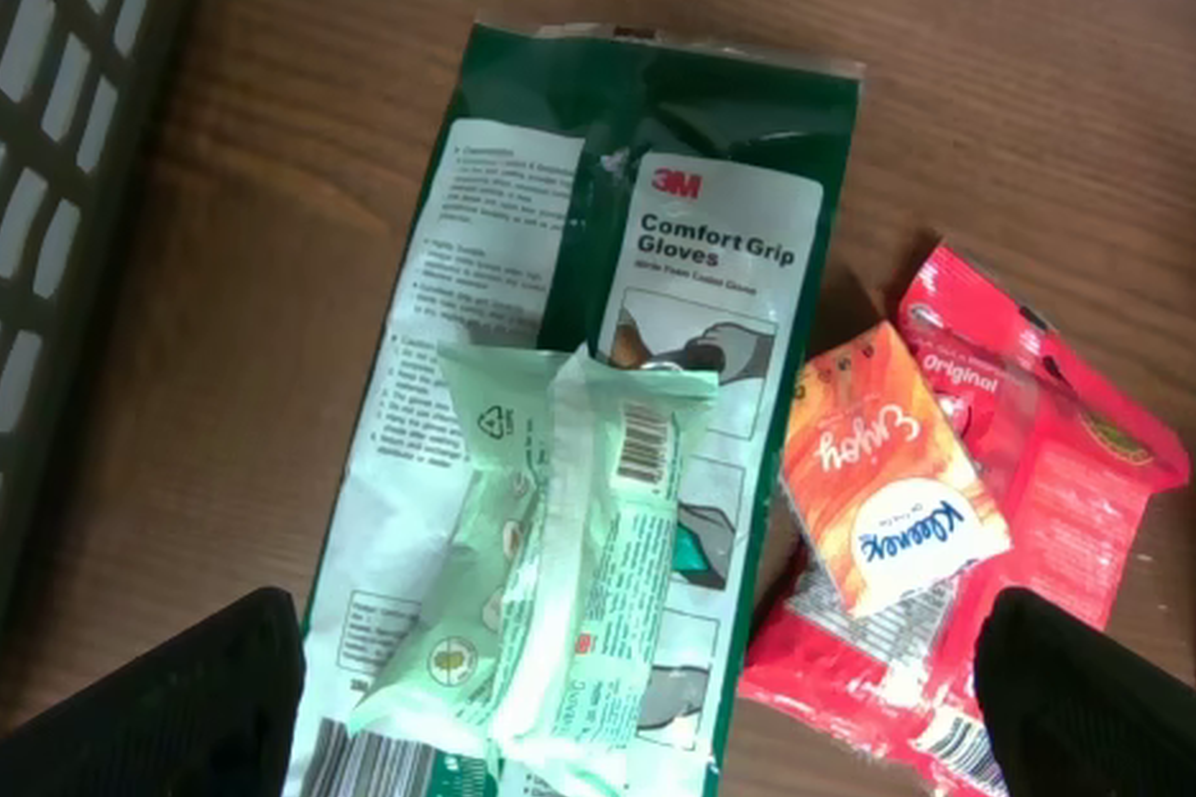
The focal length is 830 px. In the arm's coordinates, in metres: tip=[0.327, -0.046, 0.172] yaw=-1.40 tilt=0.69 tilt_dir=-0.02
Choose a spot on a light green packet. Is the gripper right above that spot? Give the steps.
Light green packet: at (514, 673)
Where the gripper would land: (551, 573)
Offset right in the image ≈ -0.009 m
Offset up in the image ≈ -0.026 m
Image right, in the arm's axes = (cos(yaw), sin(yaw)) = (cos(-1.40), sin(-1.40)) = (0.170, -0.985)
Image up, in the arm's axes = (-sin(yaw), cos(yaw)) = (0.985, 0.170)
Move = offset right * image right + offset up * image up = -0.009 * (0.170, -0.985) + (-0.026) * (0.985, 0.170) = (-0.027, 0.004) m
Goal = tip + move = (0.327, -0.046) + (-0.027, 0.004) = (0.300, -0.042) m
Length of the move = sqrt((-0.027)^2 + 0.004^2) = 0.027 m
Lined up (within 0.02 m)? 0.027 >= 0.02, so no
